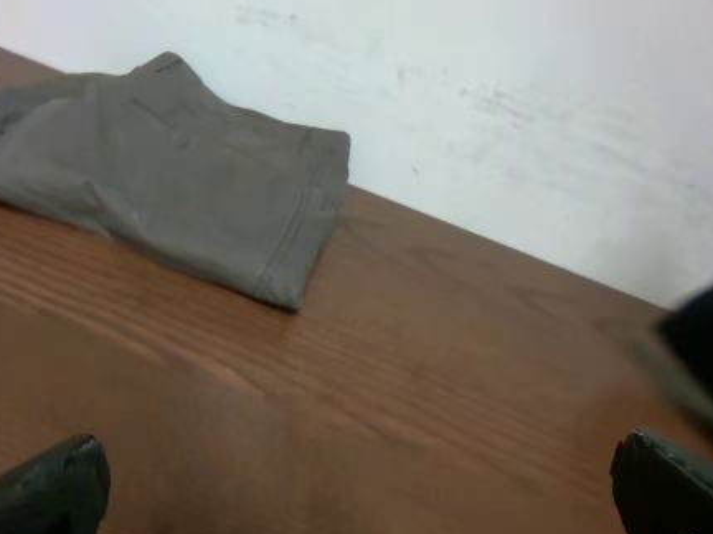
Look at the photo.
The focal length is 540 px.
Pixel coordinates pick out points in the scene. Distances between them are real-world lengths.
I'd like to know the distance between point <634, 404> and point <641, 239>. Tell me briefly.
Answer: The distance of point <634, 404> from point <641, 239> is about 22.7 cm.
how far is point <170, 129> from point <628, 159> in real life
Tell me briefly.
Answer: The straight-line distance between point <628, 159> and point <170, 129> is 45.1 cm.
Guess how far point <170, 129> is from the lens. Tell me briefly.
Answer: Point <170, 129> has a depth from the camera of 46.0 cm.
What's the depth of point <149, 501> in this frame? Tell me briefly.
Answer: The z-distance from the camera to point <149, 501> is 24.1 cm.
